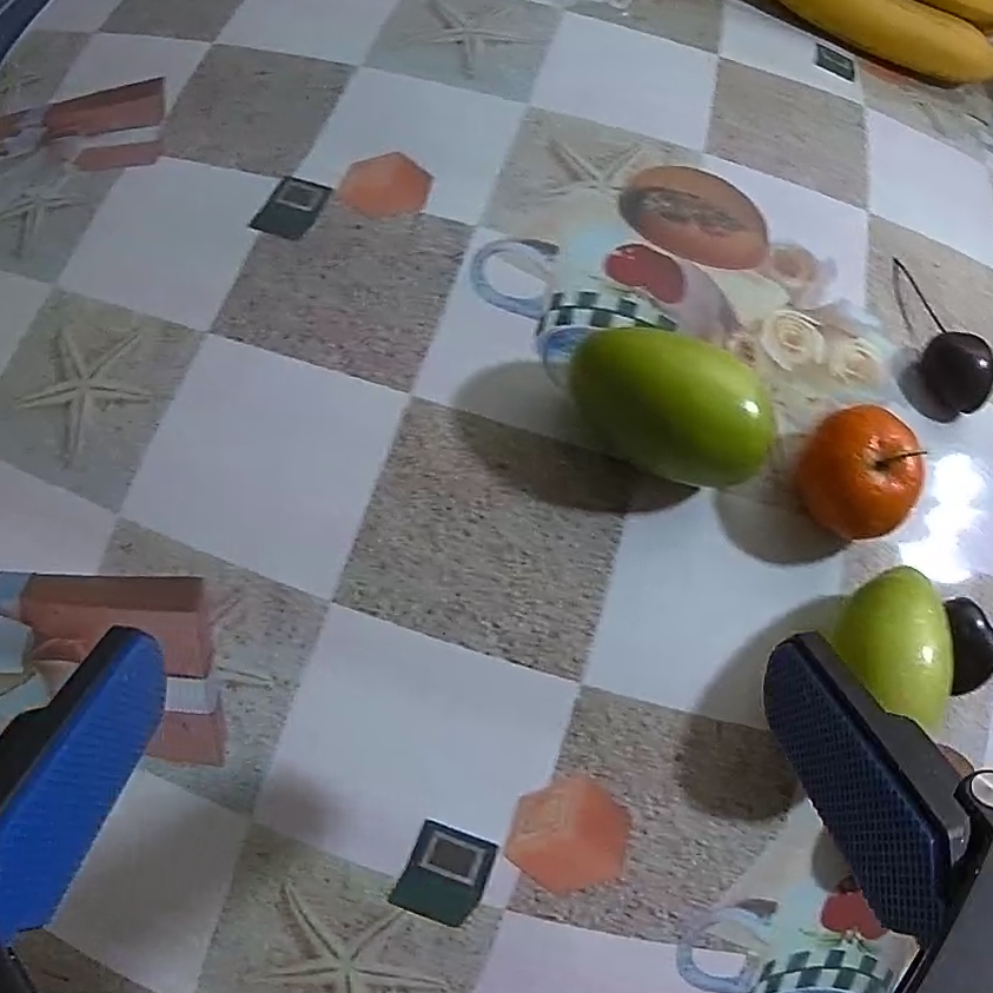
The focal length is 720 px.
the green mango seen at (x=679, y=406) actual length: 56 millimetres
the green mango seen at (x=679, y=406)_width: 35 millimetres
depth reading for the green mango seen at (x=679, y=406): 169 millimetres
